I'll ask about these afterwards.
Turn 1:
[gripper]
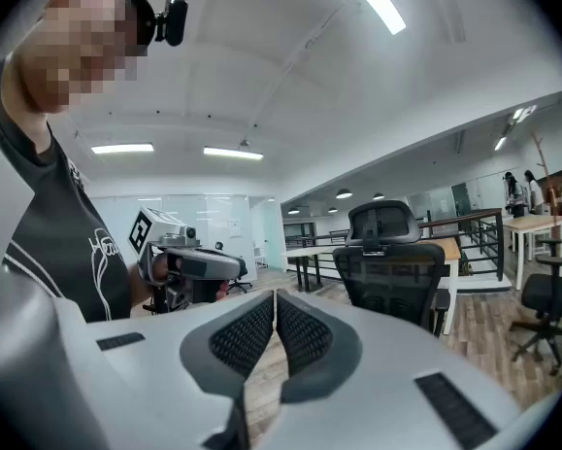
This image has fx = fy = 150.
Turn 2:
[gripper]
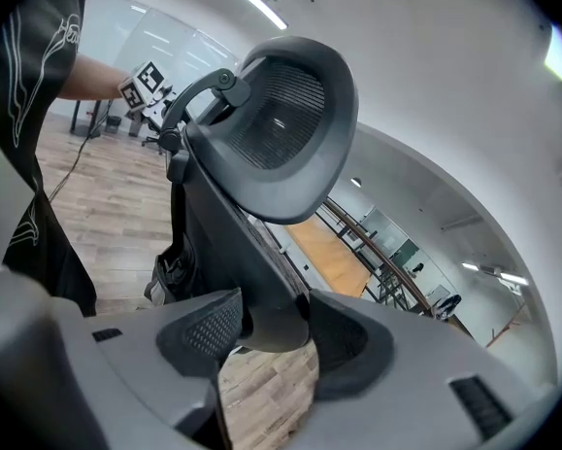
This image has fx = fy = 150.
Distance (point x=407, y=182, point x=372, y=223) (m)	3.36
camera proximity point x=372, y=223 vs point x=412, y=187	point x=412, y=187
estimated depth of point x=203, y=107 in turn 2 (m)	2.31
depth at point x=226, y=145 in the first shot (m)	3.33
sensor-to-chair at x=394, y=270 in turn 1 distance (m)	0.53
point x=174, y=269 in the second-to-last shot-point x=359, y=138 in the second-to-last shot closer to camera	point x=174, y=269 in the second-to-last shot
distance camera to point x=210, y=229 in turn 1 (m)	3.33
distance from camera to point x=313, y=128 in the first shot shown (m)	3.19
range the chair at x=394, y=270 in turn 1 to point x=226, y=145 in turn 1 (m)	4.05
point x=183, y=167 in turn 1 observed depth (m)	3.15
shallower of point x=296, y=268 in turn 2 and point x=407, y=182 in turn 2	point x=296, y=268 in turn 2
